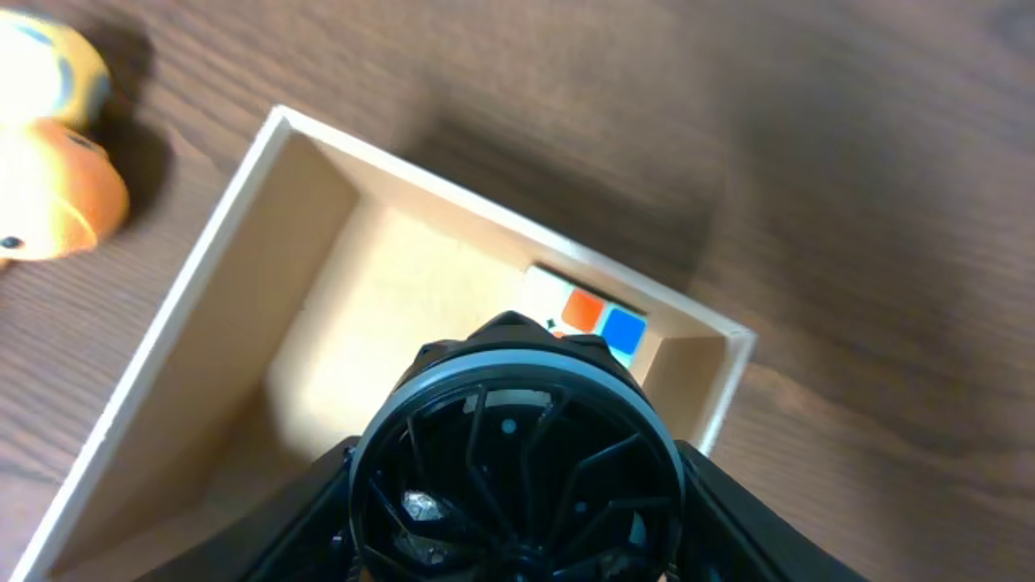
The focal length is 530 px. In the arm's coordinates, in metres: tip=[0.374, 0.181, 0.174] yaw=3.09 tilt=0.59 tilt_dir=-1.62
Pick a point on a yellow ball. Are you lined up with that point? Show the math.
Yellow ball: at (55, 75)
Going straight down, the gripper lands at: (511, 481)
Error right in the picture ≈ -0.216 m
Error up in the picture ≈ 0.156 m
Picture right, in the arm's axes = (cos(yaw), sin(yaw)) = (cos(3.09), sin(3.09)) = (-0.999, 0.052)
Picture up, in the arm's axes = (-sin(yaw), cos(yaw)) = (-0.052, -0.999)
Move = error right · picture right + error up · picture up = -0.216 · (-0.999, 0.052) + 0.156 · (-0.052, -0.999) = (0.208, -0.167) m
Goal = tip + move = (0.374, 0.181) + (0.208, -0.167) = (0.582, 0.014) m
Length of the move = √(0.208² + (-0.167)²) = 0.267 m
Lined up (within 0.02 m)? 0.267 ≥ 0.02, so no
